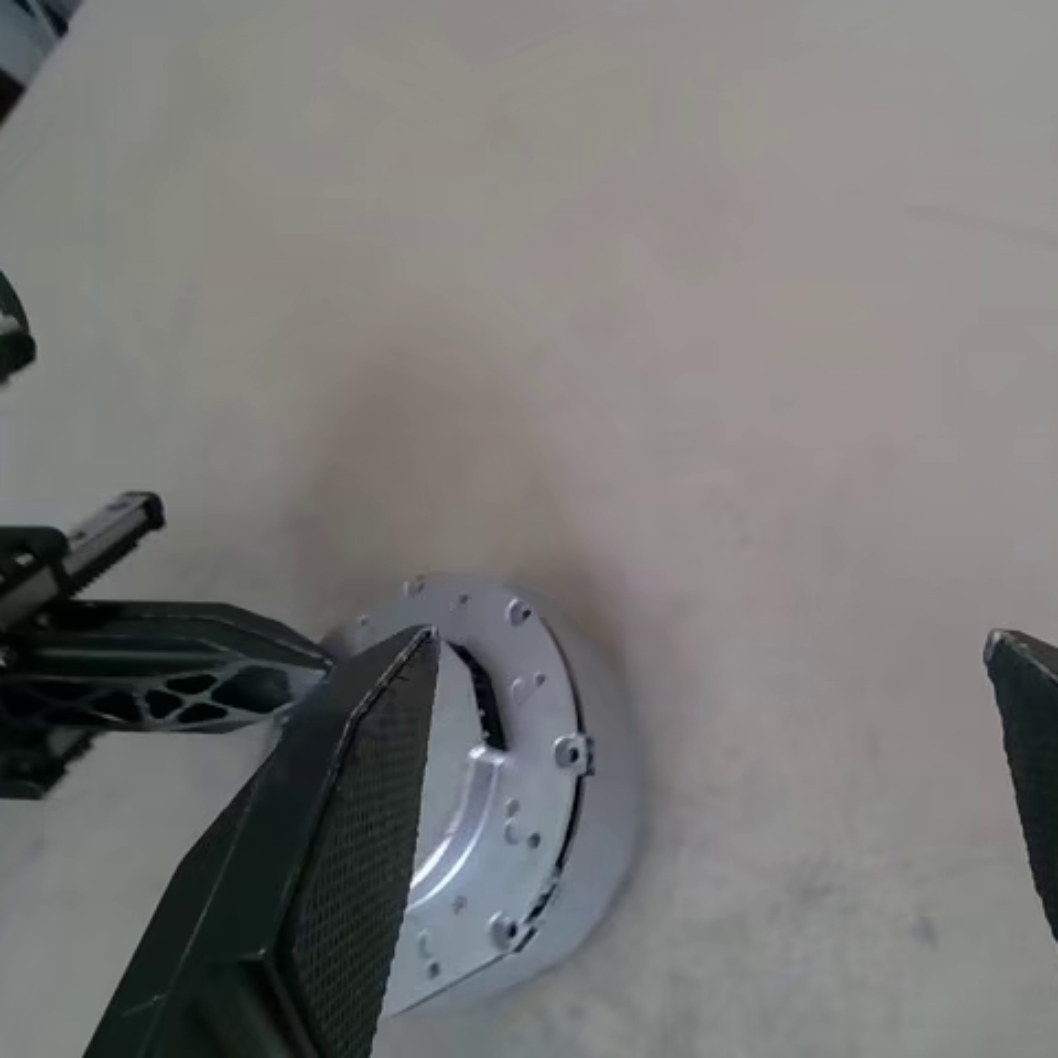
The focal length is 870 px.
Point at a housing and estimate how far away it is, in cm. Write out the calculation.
Position in the image: (497, 794)
Edge pixels: (465, 576), (527, 977)
Size in pixels = √((527 − 465)² + (977 − 576)²) = 406 px
True size ≈ 8.2 cm
Distance = focal length × true size / size in pixels = 870 × 8.2 / 406 = 17.6 cm
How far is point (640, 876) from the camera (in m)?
0.175
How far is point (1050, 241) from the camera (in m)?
0.193
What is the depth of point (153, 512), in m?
0.218
